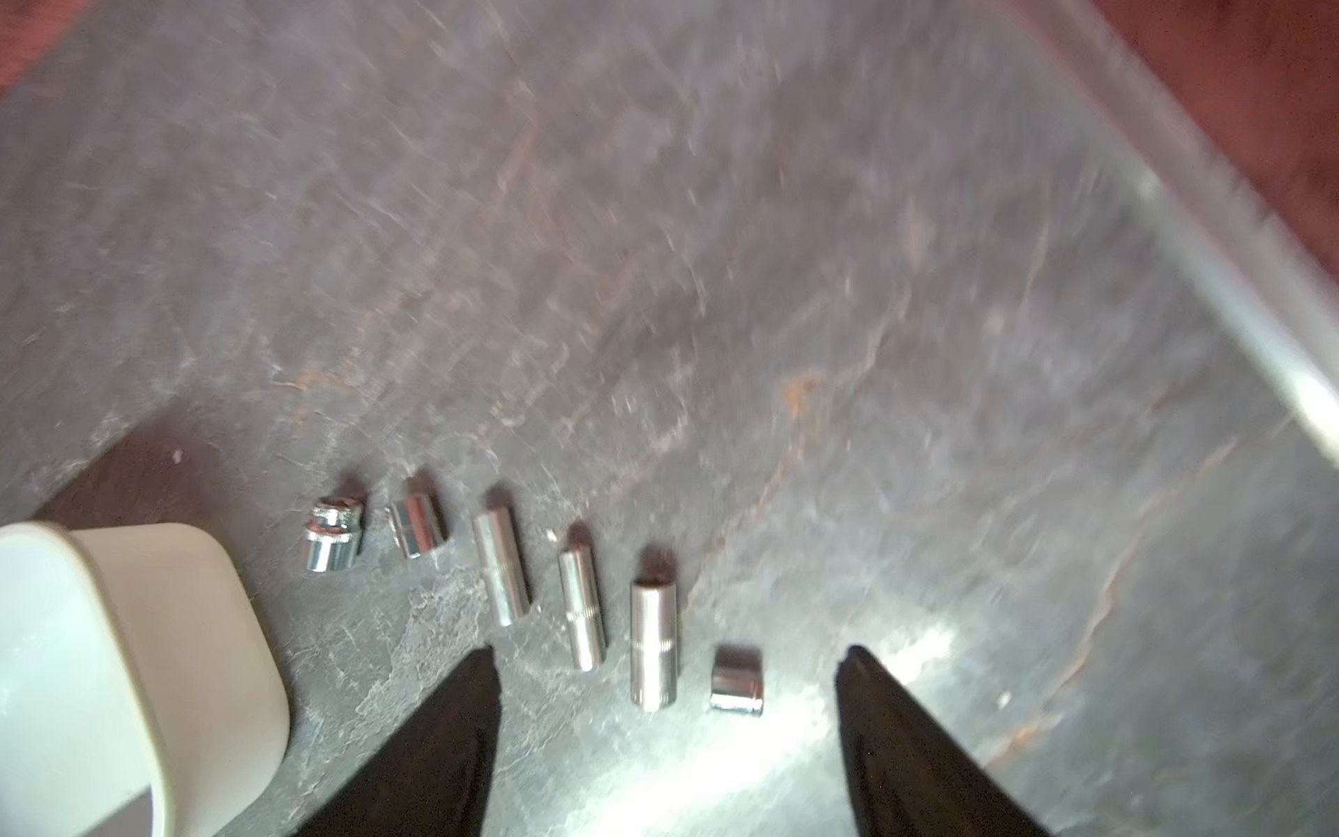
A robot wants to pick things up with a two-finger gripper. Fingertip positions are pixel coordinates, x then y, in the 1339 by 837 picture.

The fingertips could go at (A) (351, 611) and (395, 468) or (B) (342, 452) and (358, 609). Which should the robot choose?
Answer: B

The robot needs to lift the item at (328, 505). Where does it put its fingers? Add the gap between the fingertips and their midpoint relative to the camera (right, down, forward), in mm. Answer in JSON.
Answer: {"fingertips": [[347, 453], [353, 608]], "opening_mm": 73, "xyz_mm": [-158, 56, 240]}

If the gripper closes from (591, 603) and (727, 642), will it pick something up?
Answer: No

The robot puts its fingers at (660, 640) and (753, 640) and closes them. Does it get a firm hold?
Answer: No

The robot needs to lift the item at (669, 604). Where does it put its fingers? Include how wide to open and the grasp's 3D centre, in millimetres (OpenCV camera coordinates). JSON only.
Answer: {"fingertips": [[614, 631], [703, 638]], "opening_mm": 40, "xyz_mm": [-1, 91, 207]}

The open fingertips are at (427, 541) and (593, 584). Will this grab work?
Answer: No

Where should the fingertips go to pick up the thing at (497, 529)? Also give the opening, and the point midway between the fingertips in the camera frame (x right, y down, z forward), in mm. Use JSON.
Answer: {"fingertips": [[474, 571], [543, 552]], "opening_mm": 37, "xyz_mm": [-73, 66, 224]}

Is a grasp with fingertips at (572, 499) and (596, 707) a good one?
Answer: Yes

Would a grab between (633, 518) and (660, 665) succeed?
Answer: No

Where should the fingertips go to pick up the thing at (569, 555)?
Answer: [[573, 530], [599, 674]]

